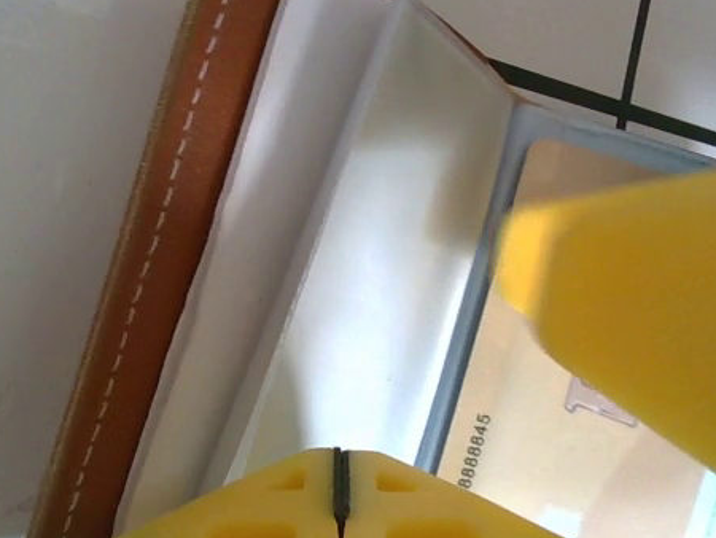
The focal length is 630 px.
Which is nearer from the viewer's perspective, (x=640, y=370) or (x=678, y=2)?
(x=640, y=370)

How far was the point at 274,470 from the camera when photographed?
0.274 feet

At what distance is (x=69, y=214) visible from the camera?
8.9cm

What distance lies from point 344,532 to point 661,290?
40mm

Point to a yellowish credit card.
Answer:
(575, 479)

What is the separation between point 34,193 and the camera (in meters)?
0.086

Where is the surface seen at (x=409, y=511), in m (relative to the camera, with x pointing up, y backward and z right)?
(-0.028, -0.073, 0.006)

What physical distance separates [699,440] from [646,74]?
0.405ft

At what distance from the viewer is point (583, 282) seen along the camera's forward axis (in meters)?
0.063

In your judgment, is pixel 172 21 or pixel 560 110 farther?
pixel 560 110

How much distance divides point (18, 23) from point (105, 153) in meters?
0.020

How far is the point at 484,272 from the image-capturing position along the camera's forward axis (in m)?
0.126

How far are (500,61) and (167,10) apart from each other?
0.223 ft

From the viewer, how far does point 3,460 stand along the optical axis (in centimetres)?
9.0

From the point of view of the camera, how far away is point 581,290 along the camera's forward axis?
0.206 feet

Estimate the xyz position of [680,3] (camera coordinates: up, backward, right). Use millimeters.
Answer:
(65, -156, 79)

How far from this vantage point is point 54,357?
91 millimetres

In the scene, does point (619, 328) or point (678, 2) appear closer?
point (619, 328)
